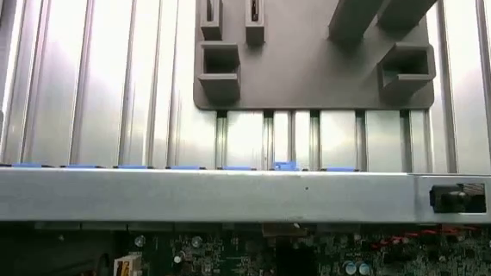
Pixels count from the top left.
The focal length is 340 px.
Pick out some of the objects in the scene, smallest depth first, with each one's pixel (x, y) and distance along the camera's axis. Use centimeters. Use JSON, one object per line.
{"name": "gray plastic tool holder", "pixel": [219, 79], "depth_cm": 25.1}
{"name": "gray rectangular block", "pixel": [223, 88], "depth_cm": 26.6}
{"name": "gray plastic tool holder", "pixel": [407, 67], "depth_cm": 28.1}

